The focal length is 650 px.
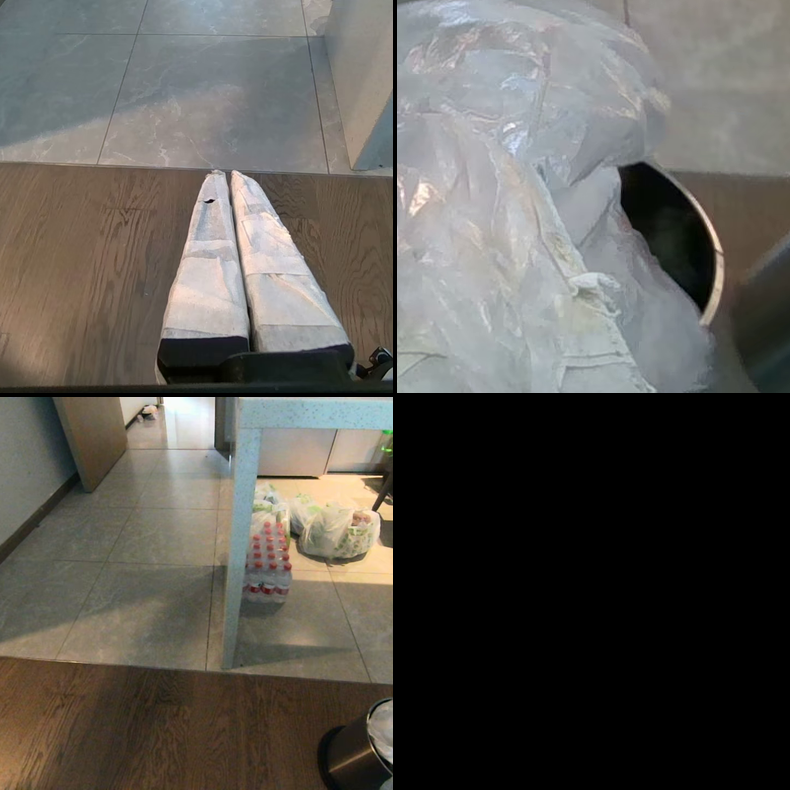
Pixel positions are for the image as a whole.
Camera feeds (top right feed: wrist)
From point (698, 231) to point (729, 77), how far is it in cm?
53.1

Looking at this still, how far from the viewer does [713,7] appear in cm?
109.9

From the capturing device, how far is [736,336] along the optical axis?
31.56 inches

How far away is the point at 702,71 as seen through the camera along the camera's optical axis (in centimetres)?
102.2

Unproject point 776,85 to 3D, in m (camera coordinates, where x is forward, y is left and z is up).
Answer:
(1.031, -0.248, 0.156)

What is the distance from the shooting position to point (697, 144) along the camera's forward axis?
0.948 meters

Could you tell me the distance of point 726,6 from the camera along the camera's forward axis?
1.106 m

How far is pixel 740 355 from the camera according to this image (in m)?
0.800

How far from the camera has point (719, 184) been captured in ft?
3.010

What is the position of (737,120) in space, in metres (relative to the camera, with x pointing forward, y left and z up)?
(0.983, -0.188, 0.102)

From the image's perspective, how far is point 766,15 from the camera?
110.8 centimetres
